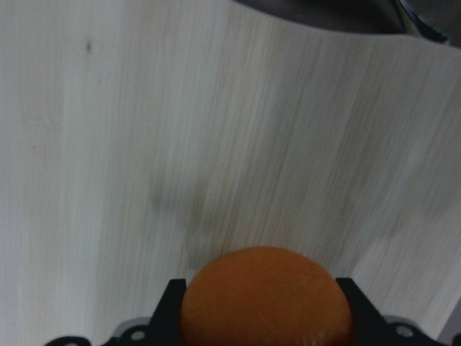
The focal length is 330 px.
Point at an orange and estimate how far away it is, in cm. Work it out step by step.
Pixel: (256, 295)
Edges: (184, 296), (344, 296)
Size in pixels = 344 − 184 = 160 px
True size ≈ 6.0 cm
Depth = focal length × true size / size in pixels = 330 × 6.0 / 160 = 12.4 cm
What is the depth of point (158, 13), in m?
0.123
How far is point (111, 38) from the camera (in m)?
0.125
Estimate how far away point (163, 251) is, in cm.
15.7
